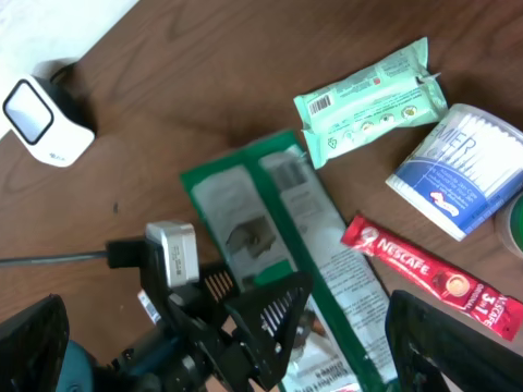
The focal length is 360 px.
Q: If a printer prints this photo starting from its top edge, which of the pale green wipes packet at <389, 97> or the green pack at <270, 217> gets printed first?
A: the pale green wipes packet
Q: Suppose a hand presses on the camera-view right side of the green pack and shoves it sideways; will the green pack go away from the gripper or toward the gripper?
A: toward the gripper
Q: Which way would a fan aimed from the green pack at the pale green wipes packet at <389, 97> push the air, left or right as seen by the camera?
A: right
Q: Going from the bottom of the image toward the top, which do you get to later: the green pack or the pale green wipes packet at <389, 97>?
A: the pale green wipes packet
